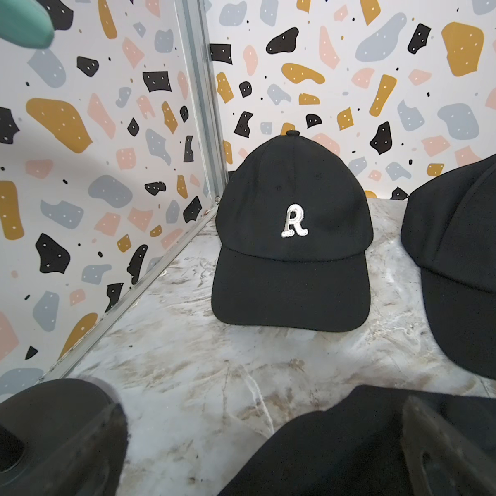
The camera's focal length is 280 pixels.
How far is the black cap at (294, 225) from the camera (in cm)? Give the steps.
Physical size ≈ 20.4 cm
Edges: (289, 326), (299, 135)
Size in the image = √((299 − 289)² + (326 − 135)²) = 191 px
Depth = focal length × physical size ÷ size in the image = 280 × 20.4 ÷ 191 = 29.9 cm
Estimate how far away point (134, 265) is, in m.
0.398
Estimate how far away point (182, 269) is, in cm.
34.0
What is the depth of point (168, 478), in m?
0.173
